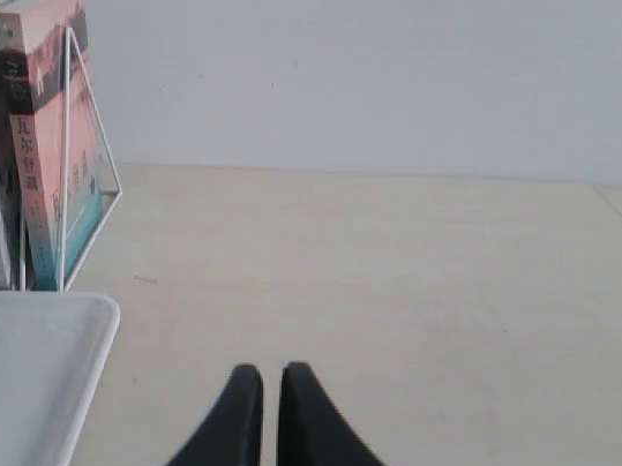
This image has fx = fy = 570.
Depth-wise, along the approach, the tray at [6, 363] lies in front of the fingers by 0.238 m.
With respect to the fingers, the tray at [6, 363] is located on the left.
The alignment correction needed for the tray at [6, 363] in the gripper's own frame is 0.180 m to the left and 0.133 m down.
